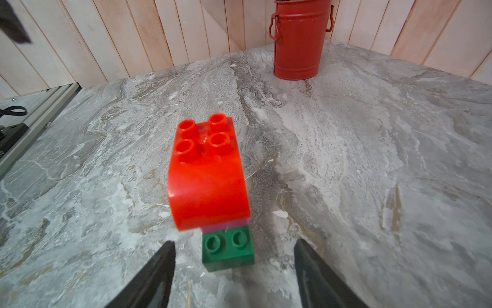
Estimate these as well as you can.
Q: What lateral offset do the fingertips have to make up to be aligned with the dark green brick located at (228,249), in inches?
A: Left: 0.2 inches
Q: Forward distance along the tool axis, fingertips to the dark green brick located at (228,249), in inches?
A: 0.3 inches
